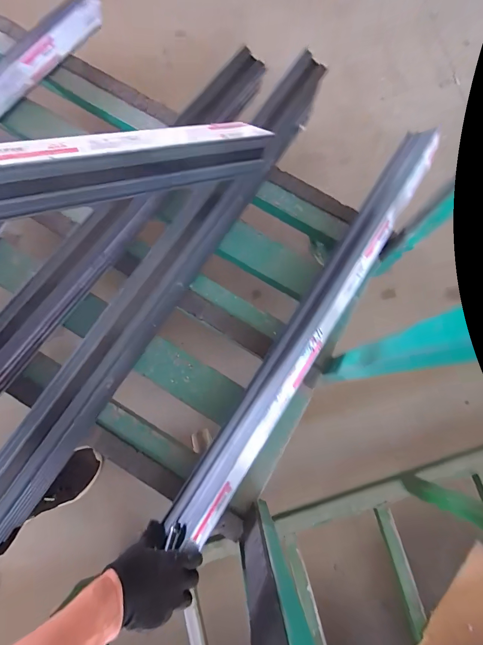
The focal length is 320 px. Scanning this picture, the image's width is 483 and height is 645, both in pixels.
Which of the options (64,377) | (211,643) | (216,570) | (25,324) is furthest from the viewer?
(216,570)

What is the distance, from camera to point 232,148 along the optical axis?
1.735ft

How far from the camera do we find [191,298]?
2.504ft

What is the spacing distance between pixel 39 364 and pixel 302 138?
1.267 meters

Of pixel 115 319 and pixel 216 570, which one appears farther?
pixel 216 570

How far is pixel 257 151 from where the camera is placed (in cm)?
56.2

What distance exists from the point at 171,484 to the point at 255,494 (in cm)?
17.7

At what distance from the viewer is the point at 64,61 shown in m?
0.907

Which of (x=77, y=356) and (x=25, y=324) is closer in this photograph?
(x=77, y=356)

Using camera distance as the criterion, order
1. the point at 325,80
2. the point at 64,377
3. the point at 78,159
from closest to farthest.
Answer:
the point at 78,159
the point at 64,377
the point at 325,80

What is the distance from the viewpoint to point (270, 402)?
1.988 feet

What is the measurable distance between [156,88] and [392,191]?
1355mm

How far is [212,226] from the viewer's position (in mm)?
643

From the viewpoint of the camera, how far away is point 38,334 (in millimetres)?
707

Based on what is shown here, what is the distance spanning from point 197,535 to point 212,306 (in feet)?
1.498

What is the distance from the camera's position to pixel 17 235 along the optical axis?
1.185 metres

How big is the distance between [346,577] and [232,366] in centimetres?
68.6

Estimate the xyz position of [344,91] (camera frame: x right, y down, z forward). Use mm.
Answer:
(409, -914, 1280)

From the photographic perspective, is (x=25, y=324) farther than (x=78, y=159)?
Yes

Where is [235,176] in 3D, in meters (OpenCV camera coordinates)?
(-0.011, -0.261, 0.579)

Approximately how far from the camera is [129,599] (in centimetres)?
46.3

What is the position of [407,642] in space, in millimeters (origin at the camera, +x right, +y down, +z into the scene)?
(380, 734, 740)

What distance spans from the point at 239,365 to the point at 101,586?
0.755 metres
